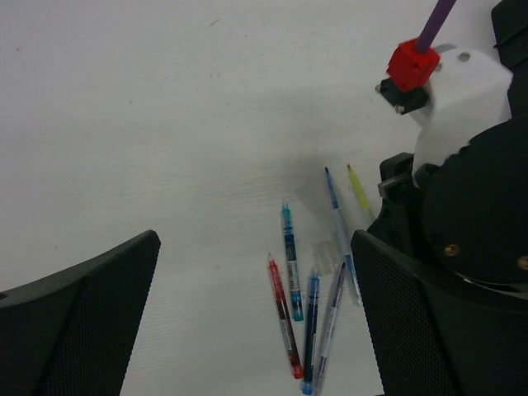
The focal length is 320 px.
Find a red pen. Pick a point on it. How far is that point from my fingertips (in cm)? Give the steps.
Where the fingertips would meet: at (251, 253), depth ≈ 14.8 cm
Red pen: at (286, 329), depth ≈ 31.5 cm
Ahead = object depth - fingertip depth = 31.5 - 14.8 = 16.7 cm
Right of the fingertips ≈ 2.5 cm
Down from the fingertips ≈ 10.2 cm
Total distance = √(ahead² + right² + down²) = √(16.7² + 2.5² + 10.2²) = 19.7 cm
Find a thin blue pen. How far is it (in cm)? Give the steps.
Pixel: (286, 214)
Opposite edges: (284, 202), (298, 321)
Span in the image = √((298 - 284)² + (321 - 202)²) = 120 px
Real span ≈ 11.9 cm
Depth = focal length × real span / span in the image = 320 × 11.9 / 120 = 31.7 cm
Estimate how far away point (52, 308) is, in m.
0.077
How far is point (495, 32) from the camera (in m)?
0.383
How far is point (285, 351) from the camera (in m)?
0.316
